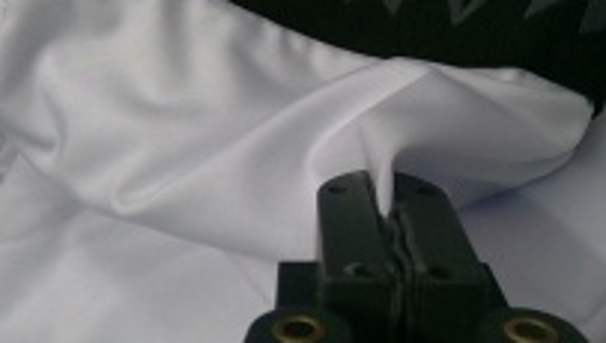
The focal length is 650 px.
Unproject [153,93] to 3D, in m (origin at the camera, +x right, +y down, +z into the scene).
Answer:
(-0.031, -0.016, 0.137)

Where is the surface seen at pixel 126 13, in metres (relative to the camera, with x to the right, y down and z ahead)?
(-0.040, -0.035, 0.146)

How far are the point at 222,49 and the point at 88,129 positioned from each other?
0.036m

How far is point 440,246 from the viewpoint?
0.082 metres

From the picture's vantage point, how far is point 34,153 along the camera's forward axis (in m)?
0.163

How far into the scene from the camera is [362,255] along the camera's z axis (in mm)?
82

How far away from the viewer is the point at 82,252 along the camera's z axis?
197 millimetres

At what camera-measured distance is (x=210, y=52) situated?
0.442 ft

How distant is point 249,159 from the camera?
12.0cm

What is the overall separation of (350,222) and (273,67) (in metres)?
0.050

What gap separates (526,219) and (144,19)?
9.2 cm

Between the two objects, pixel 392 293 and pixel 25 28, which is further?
pixel 25 28

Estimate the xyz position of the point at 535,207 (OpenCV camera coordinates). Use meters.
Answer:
(0.048, 0.007, 0.133)

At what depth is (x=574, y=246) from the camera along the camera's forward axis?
0.433 ft

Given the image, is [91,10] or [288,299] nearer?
[288,299]

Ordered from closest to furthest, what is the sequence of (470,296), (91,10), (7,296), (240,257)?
(470,296) < (91,10) < (240,257) < (7,296)

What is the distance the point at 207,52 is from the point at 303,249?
0.151ft

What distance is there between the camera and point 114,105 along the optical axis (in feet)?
0.460

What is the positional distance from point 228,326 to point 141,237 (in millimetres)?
44

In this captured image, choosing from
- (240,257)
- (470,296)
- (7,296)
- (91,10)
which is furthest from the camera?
(7,296)

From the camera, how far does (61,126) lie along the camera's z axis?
0.492ft

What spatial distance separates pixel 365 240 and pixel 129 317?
11.3cm

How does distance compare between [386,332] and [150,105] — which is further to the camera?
[150,105]
